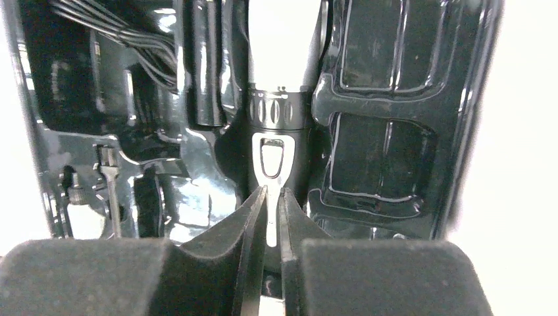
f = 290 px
Depth of the spot at pixel [286, 230] from the viewer?
1. 7.1in
2. 3.5in
3. 29.1in
4. 14.4in
2. 3.5in
How far off is the spot at pixel [378, 67] from the spot at pixel [512, 154]?
1. 4.5in
2. 2.1in
3. 9.8in
1. 4.5in
Is the spot at pixel [535, 218] nearer to the camera than the spot at pixel [14, 197], or the other way round?
1. the spot at pixel [535, 218]
2. the spot at pixel [14, 197]
1. the spot at pixel [535, 218]
Now find how far the spot at pixel [67, 201] is from the spot at pixel [254, 208].
1. 6.6in
2. 3.3in
3. 13.3in
4. 26.7in
1. 6.6in
how far away is the spot at pixel [14, 197] from the spot at pixel [535, 218]
1. 32.2in
2. 58.6in
3. 17.7in
4. 9.7in
3. 17.7in
Need to know the nearer one: the spot at pixel [512, 154] or the spot at pixel [378, 67].
1. the spot at pixel [378, 67]
2. the spot at pixel [512, 154]
1. the spot at pixel [378, 67]
What distance separates the spot at pixel [254, 208] from the camera?
1. 2.9in
2. 4.4in
2. 4.4in
